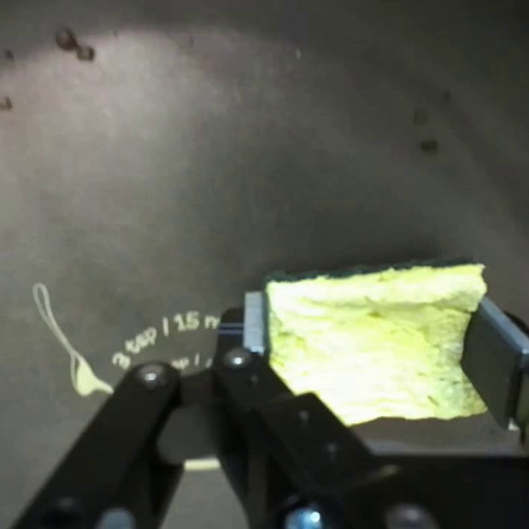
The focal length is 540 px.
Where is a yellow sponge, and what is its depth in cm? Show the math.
Position in the image: (372, 360)
Edges: (375, 270), (384, 418)
Size in pixels = sqrt((384 - 375)**2 + (418 - 270)**2) = 148 px
Actual size ~ 4.5 cm
Depth = focal length * actual size / size in pixels = 540 * 4.5 / 148 = 16.4 cm
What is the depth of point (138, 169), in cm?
15.8
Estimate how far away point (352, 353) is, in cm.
15.8
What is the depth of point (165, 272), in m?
0.169
